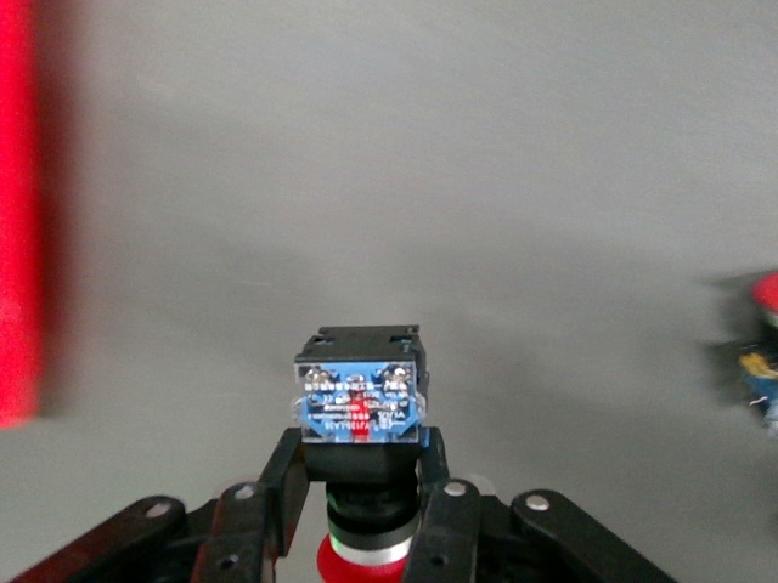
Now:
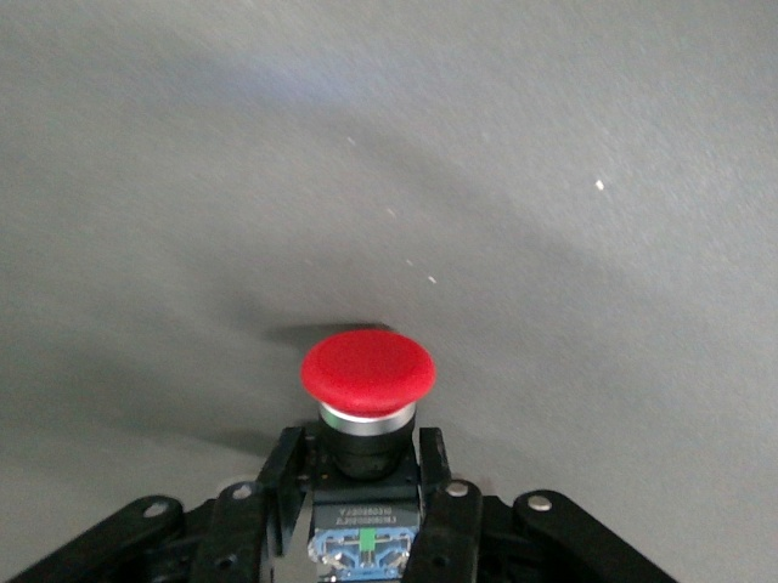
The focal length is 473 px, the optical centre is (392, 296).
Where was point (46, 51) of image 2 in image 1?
[590, 117]
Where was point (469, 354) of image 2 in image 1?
out of view
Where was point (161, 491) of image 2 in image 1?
[616, 388]
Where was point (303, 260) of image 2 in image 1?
[739, 219]
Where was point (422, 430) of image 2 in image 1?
on the gripper
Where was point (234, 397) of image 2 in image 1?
[677, 318]
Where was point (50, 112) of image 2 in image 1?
[586, 151]
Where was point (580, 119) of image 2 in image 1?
out of view
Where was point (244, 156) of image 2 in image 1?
[705, 157]
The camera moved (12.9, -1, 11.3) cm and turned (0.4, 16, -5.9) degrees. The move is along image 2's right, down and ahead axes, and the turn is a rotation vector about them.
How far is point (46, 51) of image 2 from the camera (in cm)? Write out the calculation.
In image 1: (590, 117)
Lens distortion: small
Corrected for the turn = (590, 117) rotated by (-0.4, -16, 5.9) degrees = (463, 147)
Disparity in x = 463 - 46 = 417 px
Pixels from centre = 463 - 392 = 71 px
Depth = (focal length × move right - pixels from centre × move ahead) / disparity = (473 × 12.9 - 71 × 11.3) / 417 = (6101.7 - 802.3) / 417 = 5299.4 / 417 = 12.7 cm
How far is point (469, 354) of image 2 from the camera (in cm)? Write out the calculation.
In image 1: out of view, so can't triangulate
Depth ≈ 16.2 cm
